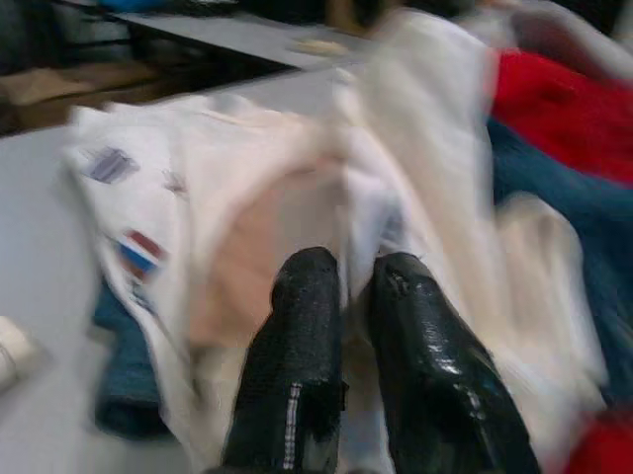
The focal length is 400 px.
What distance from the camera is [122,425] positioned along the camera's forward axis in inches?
7.50

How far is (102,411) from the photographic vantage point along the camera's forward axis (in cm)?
18.9

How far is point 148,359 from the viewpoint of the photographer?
193 millimetres

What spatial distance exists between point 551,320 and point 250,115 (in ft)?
1.228

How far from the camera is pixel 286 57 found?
2.653 ft

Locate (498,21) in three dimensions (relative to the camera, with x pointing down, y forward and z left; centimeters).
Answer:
(-17.1, 31.4, -13.9)

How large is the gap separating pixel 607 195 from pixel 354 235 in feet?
0.637

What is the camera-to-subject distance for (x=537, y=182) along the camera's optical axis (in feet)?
0.736

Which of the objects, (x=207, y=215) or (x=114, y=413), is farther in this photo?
(x=207, y=215)

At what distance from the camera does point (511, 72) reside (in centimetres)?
28.0

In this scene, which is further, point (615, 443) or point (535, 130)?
point (535, 130)

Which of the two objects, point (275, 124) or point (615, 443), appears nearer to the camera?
point (615, 443)

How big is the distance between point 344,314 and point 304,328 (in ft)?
0.069

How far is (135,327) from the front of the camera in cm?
21.5

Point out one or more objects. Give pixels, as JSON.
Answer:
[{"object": "white cloth", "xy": [247, 226]}]

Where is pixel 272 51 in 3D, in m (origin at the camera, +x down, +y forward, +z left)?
(-0.390, 0.837, 0.101)

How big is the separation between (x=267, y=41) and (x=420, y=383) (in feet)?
3.178

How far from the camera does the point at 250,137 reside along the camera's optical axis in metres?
0.388
